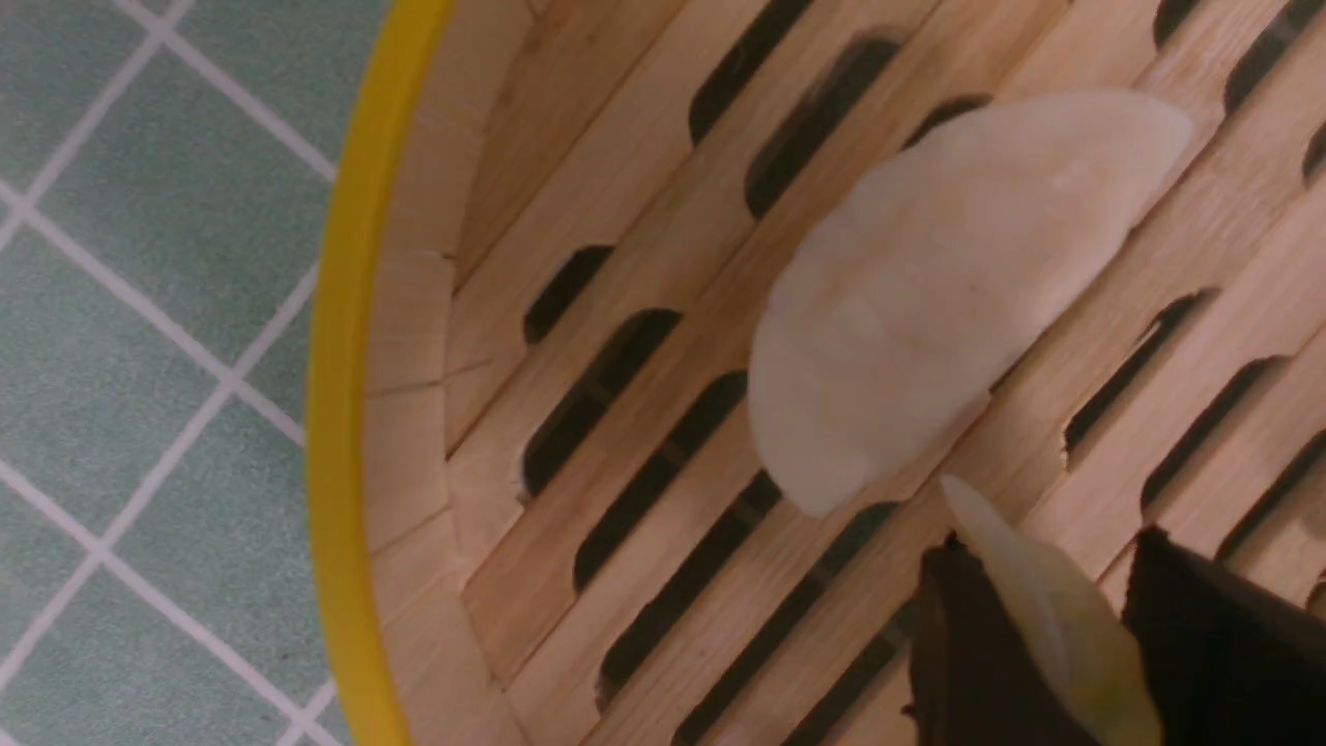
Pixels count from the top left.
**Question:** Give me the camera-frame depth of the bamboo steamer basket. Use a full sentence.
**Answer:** The depth of the bamboo steamer basket is 143 millimeters.

